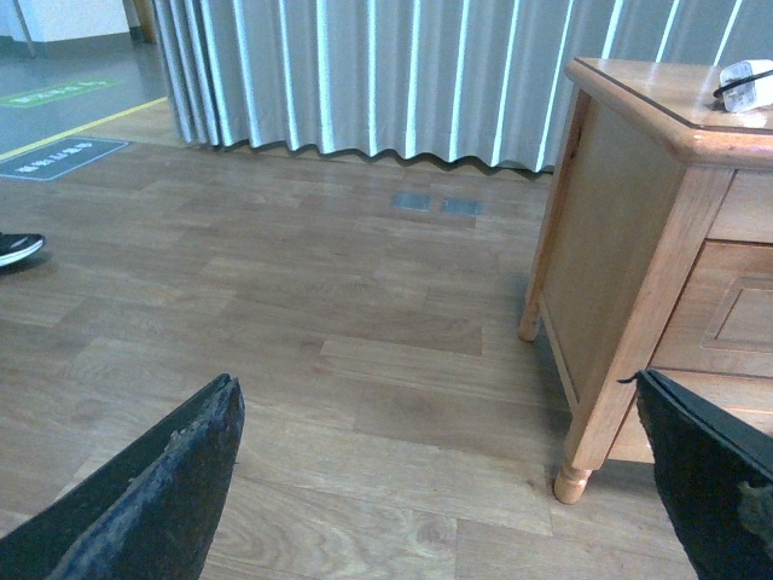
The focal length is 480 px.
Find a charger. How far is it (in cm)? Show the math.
Position in the image: (747, 86)
Edges: (744, 61), (744, 111)
Size in the image = 111 − 61 = 50 px
Actual size ≈ 4.1 cm
Distance from the camera = focal length × actual size / size in the image = 480 × 4.1 / 50 = 39.4 cm
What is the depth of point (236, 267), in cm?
117.1
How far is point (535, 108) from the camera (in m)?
1.675
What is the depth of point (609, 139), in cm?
58.1
